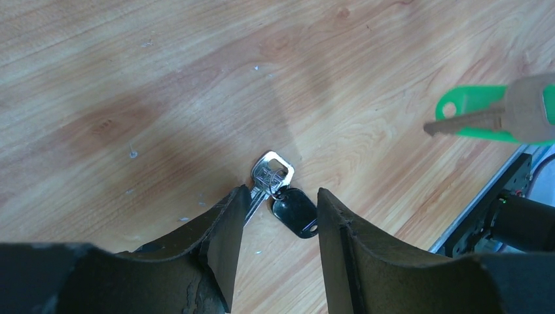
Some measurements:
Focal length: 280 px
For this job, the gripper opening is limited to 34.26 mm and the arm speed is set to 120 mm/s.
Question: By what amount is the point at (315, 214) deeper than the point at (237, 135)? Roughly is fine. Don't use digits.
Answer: thirty-seven millimetres

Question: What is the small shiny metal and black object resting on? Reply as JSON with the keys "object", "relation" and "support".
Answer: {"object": "small shiny metal and black object", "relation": "on", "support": "wooden surface"}

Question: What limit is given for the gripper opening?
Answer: 34.26 mm

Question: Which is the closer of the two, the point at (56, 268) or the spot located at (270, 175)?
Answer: the point at (56, 268)

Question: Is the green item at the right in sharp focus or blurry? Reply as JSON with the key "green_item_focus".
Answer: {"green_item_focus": "blurry"}

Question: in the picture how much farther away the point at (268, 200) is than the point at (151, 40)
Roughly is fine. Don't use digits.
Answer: fifty-four millimetres

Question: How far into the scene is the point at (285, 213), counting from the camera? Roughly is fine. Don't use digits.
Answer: one hundred sixty-nine millimetres

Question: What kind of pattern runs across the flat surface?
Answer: Light brown wood grain

